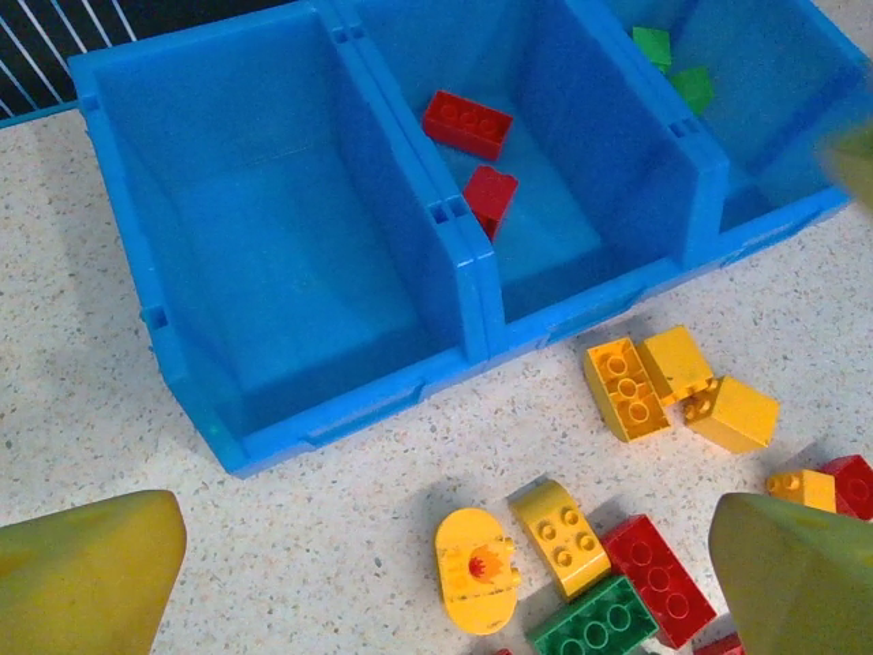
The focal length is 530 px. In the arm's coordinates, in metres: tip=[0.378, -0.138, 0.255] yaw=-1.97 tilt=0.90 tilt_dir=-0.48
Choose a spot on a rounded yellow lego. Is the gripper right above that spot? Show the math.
Rounded yellow lego: at (480, 580)
Going straight down, the gripper lands at: (402, 552)
Gap right in the image ≈ 0.041 m
Gap up in the image ≈ -0.014 m
Image right, in the arm's axes = (cos(yaw), sin(yaw)) = (cos(-1.97), sin(-1.97)) = (-0.389, -0.921)
Image up, in the arm's axes = (-sin(yaw), cos(yaw)) = (0.921, -0.389)
Move = gap right × image right + gap up × image up = 0.041 × (-0.389, -0.921) + (-0.014) × (0.921, -0.389) = (-0.029, -0.032) m
New position = tip + move = (0.378, -0.138) + (-0.029, -0.032) = (0.349, -0.170) m
Length of the move = √((-0.029)² + (-0.032)²) = 0.043 m
Lined up (within 0.02 m)? 0.043 ≥ 0.02, so no
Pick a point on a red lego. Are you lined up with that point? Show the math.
Red lego: at (641, 556)
Going straight down, the gripper lands at: (402, 552)
Gap right in the image ≈ 0.137 m
Gap up in the image ≈ -0.001 m
Image right, in the arm's axes = (cos(yaw), sin(yaw)) = (cos(-1.97), sin(-1.97)) = (-0.389, -0.921)
Image up, in the arm's axes = (-sin(yaw), cos(yaw)) = (0.921, -0.389)
Move = gap right × image right + gap up × image up = 0.137 × (-0.389, -0.921) + (-0.001) × (0.921, -0.389) = (-0.054, -0.126) m
New position = tip + move = (0.378, -0.138) + (-0.054, -0.126) = (0.324, -0.264) m
Length of the move = √((-0.054)² + (-0.126)²) = 0.137 m
Lined up (within 0.02 m)? 0.137 ≥ 0.02, so no
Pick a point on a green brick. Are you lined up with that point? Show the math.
Green brick: at (607, 621)
Going straight down, the gripper lands at: (402, 552)
Gap right in the image ≈ 0.111 m
Gap up in the image ≈ -0.035 m
Image right, in the arm's axes = (cos(yaw), sin(yaw)) = (cos(-1.97), sin(-1.97)) = (-0.389, -0.921)
Image up, in the arm's axes = (-sin(yaw), cos(yaw)) = (0.921, -0.389)
Move = gap right × image right + gap up × image up = 0.111 × (-0.389, -0.921) + (-0.035) × (0.921, -0.389) = (-0.075, -0.089) m
New position = tip + move = (0.378, -0.138) + (-0.075, -0.089) = (0.303, -0.227) m
Length of the move = √((-0.075)² + (-0.089)²) = 0.116 m
Lined up (within 0.02 m)? 0.116 ≥ 0.02, so no
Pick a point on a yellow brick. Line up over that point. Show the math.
Yellow brick: at (547, 512)
Going straight down, the gripper lands at: (402, 552)
Gap right in the image ≈ 0.083 m
Gap up in the image ≈ 0.022 m
Image right, in the arm's axes = (cos(yaw), sin(yaw)) = (cos(-1.97), sin(-1.97)) = (-0.389, -0.921)
Image up, in the arm's axes = (-sin(yaw), cos(yaw)) = (0.921, -0.389)
Move = gap right × image right + gap up × image up = 0.083 × (-0.389, -0.921) + 0.022 × (0.921, -0.389) = (-0.012, -0.085) m
New position = tip + move = (0.378, -0.138) + (-0.012, -0.085) = (0.366, -0.223) m
Length of the move = √((-0.012)² + (-0.085)²) = 0.086 m
Lined up already (within 0.02 m)? 0.086 ≥ 0.02, so no
